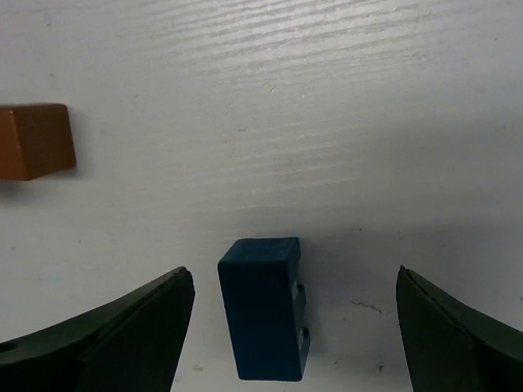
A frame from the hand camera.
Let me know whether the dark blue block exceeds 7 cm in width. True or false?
false
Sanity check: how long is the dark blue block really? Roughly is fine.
roughly 6 cm
